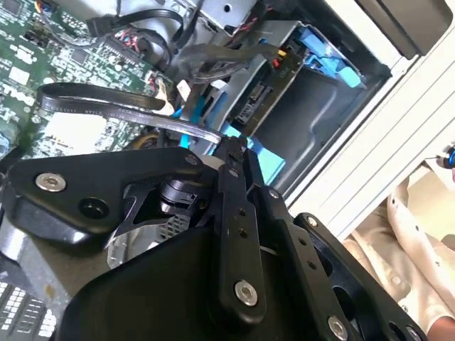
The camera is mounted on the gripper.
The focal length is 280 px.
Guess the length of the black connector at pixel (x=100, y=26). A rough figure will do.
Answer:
approximately 21 mm
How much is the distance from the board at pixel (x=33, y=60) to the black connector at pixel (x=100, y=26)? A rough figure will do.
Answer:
approximately 77 mm
